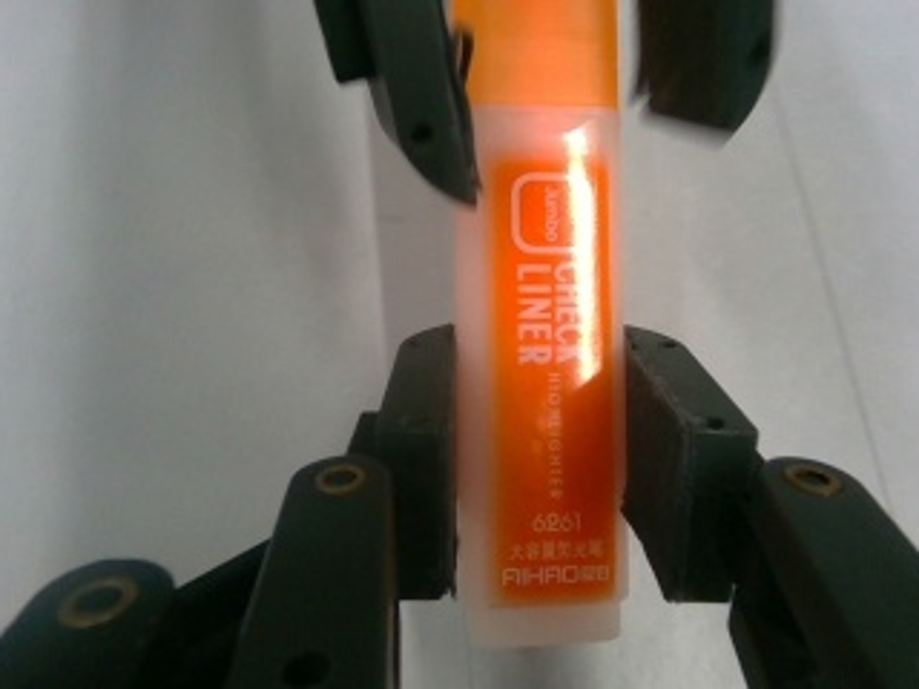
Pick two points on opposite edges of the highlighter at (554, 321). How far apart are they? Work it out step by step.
Actual size ≈ 2.2 cm
Edges: (458, 323), (622, 321)
Size in pixels = √((622 - 458)² + (323 - 321)²) = 164 px
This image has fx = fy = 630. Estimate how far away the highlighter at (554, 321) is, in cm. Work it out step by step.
Depth = focal length × actual size / size in pixels = 630 × 2.2 / 164 = 8.5 cm
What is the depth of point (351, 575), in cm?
5.4
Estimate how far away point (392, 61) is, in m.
0.06
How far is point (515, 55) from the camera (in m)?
0.08
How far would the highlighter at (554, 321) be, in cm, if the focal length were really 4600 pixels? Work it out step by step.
Depth = focal length × actual size / size in pixels = 4600 × 2.2 / 164 = 61.7 cm
